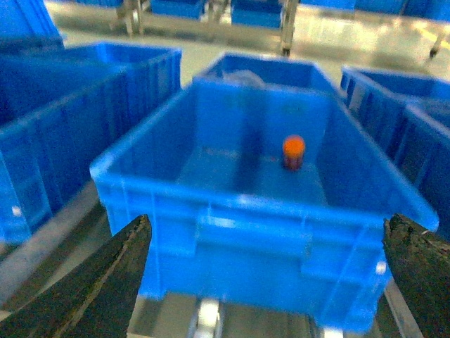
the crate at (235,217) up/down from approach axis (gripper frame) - down by 9.1 centimetres
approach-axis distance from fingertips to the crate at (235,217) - 12.5 centimetres
